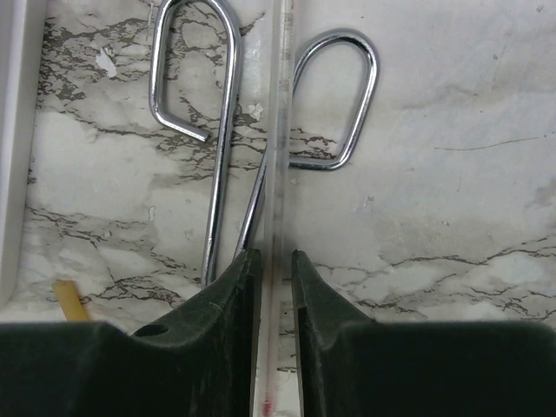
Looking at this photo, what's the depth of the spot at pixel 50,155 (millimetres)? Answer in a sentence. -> The depth of the spot at pixel 50,155 is 148 millimetres.
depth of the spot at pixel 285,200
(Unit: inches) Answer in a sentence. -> The z-distance from the camera to the spot at pixel 285,200 is 5.7 inches.
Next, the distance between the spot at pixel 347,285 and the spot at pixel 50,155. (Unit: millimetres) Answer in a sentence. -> distance from the spot at pixel 347,285 to the spot at pixel 50,155 is roughly 129 millimetres
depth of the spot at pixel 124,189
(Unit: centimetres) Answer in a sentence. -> The camera is separated from the spot at pixel 124,189 by 15.0 centimetres.
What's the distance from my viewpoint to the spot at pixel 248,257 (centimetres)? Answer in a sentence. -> The camera is separated from the spot at pixel 248,257 by 13.3 centimetres.
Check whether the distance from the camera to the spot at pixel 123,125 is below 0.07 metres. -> no
